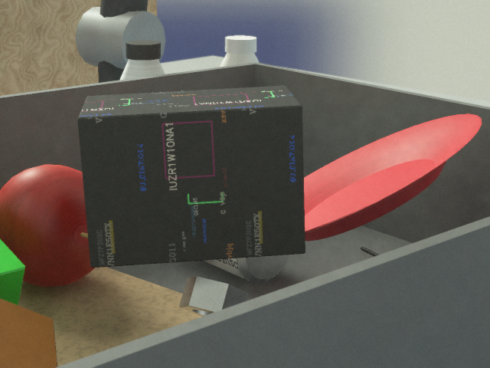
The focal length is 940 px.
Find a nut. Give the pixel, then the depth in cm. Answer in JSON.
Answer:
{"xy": [210, 296], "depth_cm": 51.4}

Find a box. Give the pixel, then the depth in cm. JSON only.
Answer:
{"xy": [192, 175], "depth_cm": 48.6}

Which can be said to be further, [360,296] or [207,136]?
[207,136]

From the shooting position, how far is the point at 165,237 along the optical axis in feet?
1.62

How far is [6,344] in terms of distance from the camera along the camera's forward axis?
392 millimetres

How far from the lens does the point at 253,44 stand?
2.922ft

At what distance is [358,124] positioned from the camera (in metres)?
0.76

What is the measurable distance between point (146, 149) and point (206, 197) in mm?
40

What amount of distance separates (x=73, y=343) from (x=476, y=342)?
21.7cm

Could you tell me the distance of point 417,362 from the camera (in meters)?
0.41

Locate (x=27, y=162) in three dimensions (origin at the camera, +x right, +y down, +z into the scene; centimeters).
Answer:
(-16.4, -1.6, 70.5)

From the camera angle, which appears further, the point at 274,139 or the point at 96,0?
the point at 96,0

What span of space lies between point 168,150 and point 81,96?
0.862 feet

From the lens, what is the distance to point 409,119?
0.72 meters

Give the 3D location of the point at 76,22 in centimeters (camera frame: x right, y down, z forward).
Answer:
(-22.6, -21.5, 125.1)

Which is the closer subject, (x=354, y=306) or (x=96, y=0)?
(x=354, y=306)

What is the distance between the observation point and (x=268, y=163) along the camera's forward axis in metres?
0.49

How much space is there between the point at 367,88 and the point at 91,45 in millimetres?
389

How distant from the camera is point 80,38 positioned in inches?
40.42
